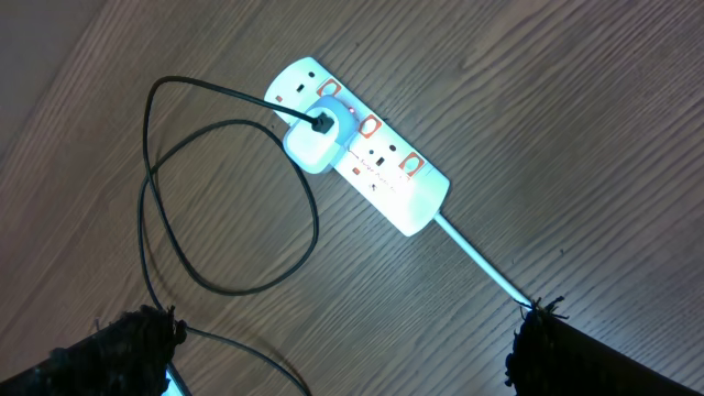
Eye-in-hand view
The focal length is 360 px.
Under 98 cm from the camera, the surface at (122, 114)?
Yes.
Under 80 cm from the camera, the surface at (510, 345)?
Yes.
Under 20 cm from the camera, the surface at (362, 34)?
No.
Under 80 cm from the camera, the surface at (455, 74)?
Yes.
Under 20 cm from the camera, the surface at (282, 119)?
No.
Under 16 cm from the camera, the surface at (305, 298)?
No.
